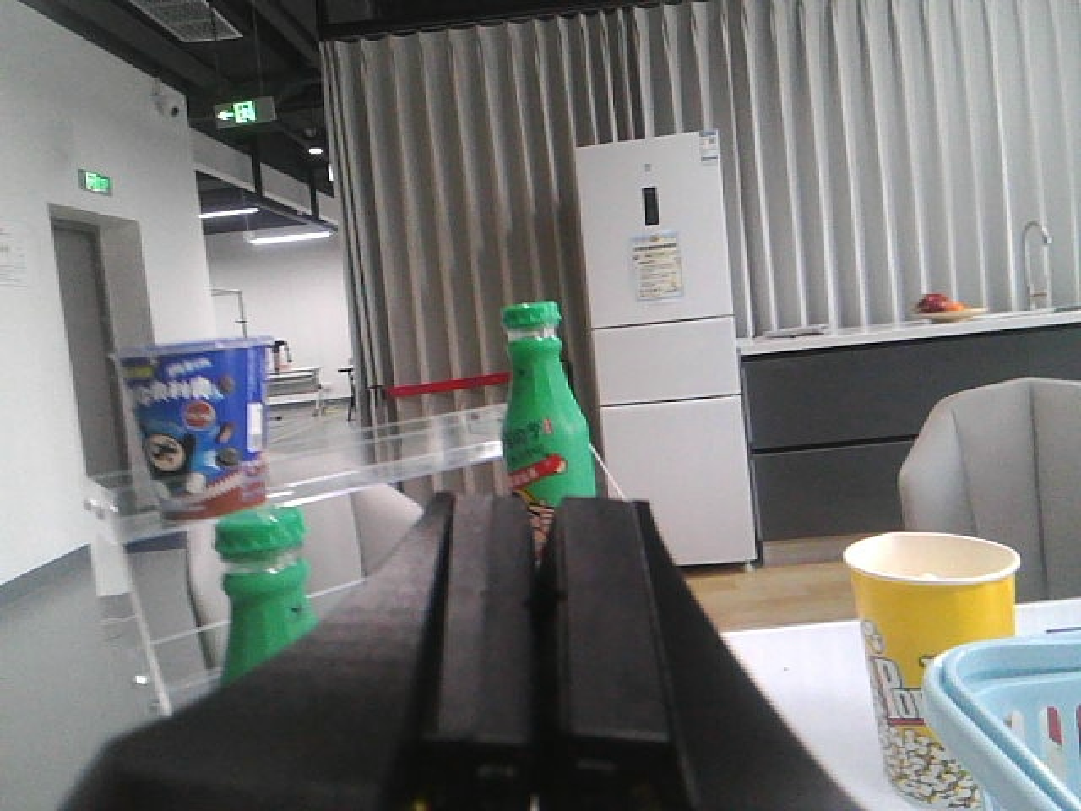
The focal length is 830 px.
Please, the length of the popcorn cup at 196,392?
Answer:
10.9 centimeters
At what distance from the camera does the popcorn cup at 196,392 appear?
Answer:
50.3 centimeters
